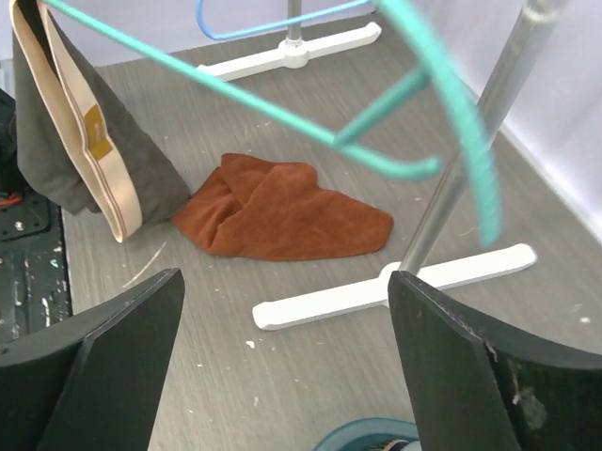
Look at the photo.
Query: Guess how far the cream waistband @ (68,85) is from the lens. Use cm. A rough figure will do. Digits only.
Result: 34
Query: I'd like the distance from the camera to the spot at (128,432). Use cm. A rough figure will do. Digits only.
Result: 10
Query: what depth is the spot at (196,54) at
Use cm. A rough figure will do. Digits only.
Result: 78
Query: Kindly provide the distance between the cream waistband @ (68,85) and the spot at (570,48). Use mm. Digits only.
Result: 642
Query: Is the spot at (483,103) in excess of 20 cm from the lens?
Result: Yep.
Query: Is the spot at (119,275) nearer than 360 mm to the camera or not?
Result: Nope.
